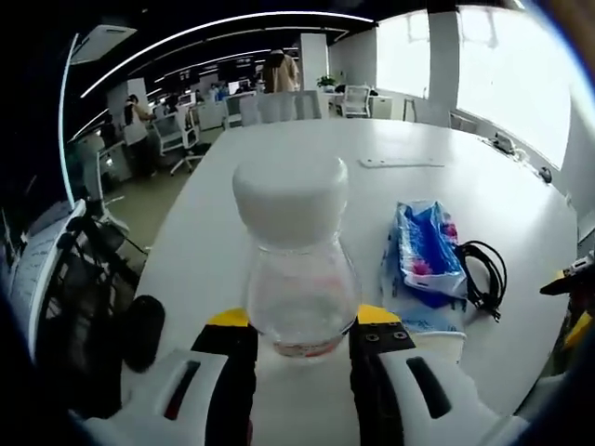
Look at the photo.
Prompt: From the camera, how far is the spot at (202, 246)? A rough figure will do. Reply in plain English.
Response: The depth of the spot at (202, 246) is 26 centimeters.

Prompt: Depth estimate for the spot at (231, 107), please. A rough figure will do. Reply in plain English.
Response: From the lens, the spot at (231, 107) is about 224 centimeters away.

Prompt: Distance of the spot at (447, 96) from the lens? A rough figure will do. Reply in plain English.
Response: In camera coordinates, the spot at (447, 96) has a depth of 183 centimeters.

